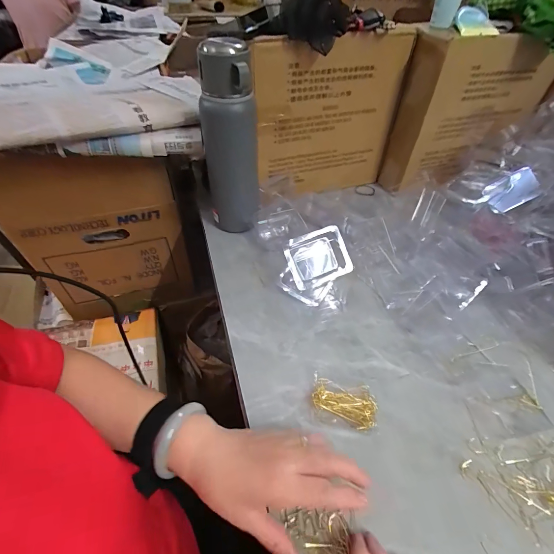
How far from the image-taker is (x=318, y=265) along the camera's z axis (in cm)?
47.1

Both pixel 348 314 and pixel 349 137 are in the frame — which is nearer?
pixel 348 314

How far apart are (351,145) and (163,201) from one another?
0.399 metres

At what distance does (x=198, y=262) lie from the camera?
1.162 metres

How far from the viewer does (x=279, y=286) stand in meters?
0.476

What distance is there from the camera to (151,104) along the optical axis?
1.657ft

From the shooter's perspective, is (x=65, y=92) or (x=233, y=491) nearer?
(x=233, y=491)

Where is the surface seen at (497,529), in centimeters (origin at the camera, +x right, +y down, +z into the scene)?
(20.2, 23.1, 28.3)

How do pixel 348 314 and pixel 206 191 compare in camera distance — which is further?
pixel 206 191

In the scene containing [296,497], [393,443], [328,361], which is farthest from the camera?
[328,361]

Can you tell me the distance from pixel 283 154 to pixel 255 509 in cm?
53.3

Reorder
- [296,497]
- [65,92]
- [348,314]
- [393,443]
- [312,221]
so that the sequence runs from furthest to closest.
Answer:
[65,92]
[312,221]
[348,314]
[393,443]
[296,497]

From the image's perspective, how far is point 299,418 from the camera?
0.345 meters

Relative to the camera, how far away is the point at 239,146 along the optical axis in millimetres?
463

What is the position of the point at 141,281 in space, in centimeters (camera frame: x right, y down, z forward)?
(-34.2, 1.1, 78.1)

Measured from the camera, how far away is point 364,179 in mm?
678

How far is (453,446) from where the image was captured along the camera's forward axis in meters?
0.331

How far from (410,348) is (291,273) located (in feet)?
0.639

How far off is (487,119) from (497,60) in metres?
0.106

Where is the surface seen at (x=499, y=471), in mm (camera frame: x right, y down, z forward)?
(227, 198, 316)

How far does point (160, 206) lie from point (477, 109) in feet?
2.084

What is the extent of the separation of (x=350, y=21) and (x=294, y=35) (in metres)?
0.084

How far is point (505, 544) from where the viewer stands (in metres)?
0.275
